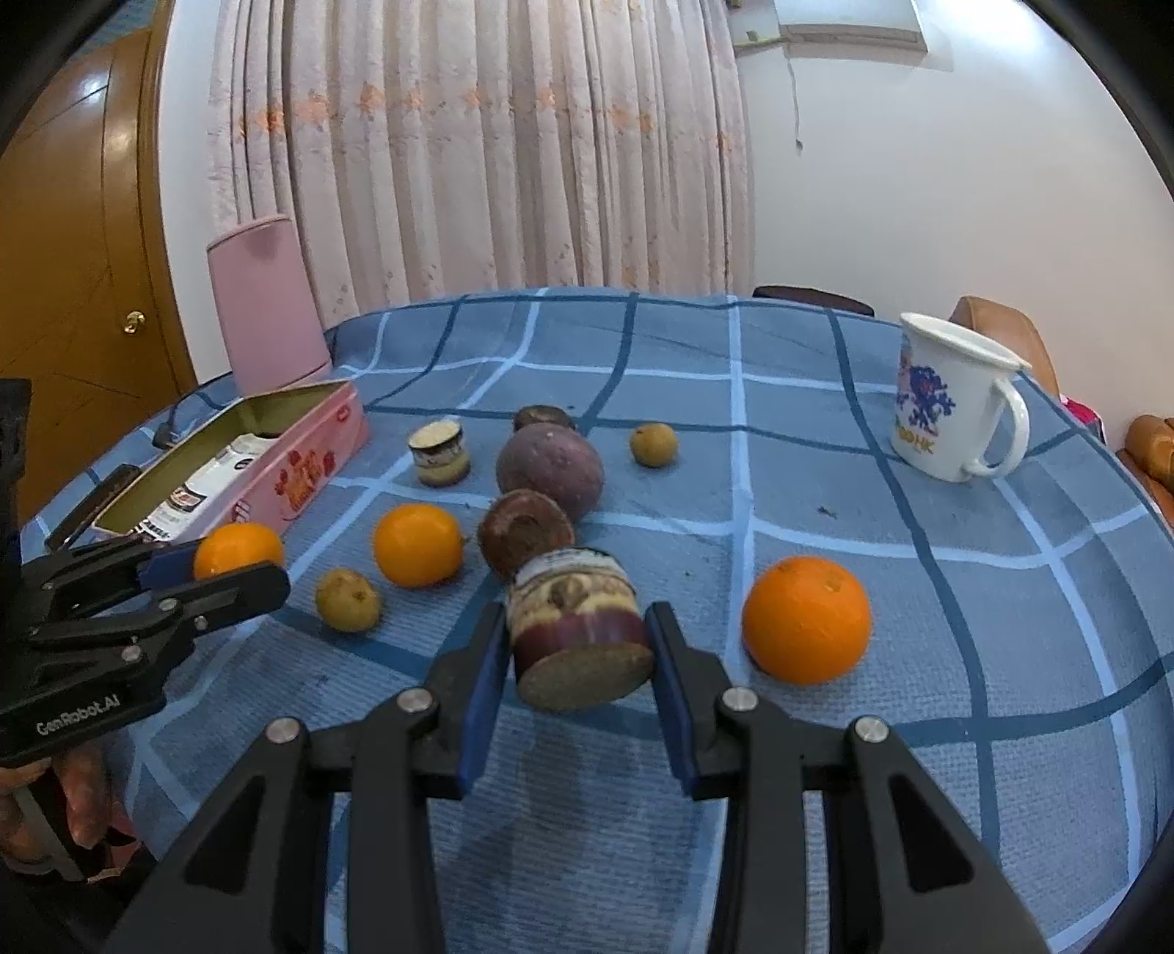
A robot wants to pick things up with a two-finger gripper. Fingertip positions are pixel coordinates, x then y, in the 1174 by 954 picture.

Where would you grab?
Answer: [[432, 627], [456, 511]]

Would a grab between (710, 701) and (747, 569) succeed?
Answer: No

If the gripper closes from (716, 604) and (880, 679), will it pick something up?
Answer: Yes

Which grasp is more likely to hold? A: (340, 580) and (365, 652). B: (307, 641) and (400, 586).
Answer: A

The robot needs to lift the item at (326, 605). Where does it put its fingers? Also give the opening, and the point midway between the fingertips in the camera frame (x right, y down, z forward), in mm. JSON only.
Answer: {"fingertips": [[305, 600], [408, 633]], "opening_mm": 61, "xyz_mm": [-92, 47, 167]}

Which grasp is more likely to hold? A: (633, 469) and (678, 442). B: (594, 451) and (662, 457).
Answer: A

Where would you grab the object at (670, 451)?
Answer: [[616, 448], [690, 459]]

